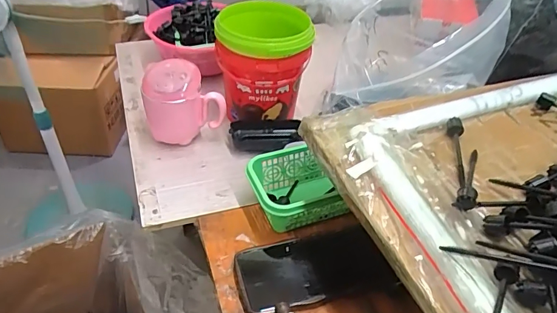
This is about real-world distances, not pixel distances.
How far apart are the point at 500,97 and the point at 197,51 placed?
1.456ft

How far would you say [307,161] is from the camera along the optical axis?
0.542 meters

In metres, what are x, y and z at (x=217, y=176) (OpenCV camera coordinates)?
(-0.081, 0.027, 0.565)

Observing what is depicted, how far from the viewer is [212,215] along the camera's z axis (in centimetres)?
51.0

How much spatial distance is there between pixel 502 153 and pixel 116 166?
1.473 metres

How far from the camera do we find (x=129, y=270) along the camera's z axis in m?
0.749

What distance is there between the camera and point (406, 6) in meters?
1.027

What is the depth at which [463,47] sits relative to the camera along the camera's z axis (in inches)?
19.02

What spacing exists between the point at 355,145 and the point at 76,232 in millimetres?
636

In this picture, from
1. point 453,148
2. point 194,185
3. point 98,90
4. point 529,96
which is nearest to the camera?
point 453,148

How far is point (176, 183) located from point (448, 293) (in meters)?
0.366

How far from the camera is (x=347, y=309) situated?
423 mm

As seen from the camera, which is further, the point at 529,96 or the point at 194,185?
the point at 194,185

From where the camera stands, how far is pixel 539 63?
21.91 inches

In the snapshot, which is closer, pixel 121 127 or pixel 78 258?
pixel 78 258

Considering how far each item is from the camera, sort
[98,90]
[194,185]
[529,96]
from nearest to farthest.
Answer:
[529,96], [194,185], [98,90]

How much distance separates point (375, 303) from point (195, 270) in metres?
0.511

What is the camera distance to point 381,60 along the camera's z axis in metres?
0.706

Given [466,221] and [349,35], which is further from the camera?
[349,35]

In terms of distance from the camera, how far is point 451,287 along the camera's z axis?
0.283 meters

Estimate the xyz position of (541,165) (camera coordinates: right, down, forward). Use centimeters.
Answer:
(24.1, 0.8, 39.4)

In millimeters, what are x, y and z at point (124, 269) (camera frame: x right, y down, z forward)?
(-280, 205, 761)

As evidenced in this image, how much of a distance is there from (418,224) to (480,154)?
0.125 metres
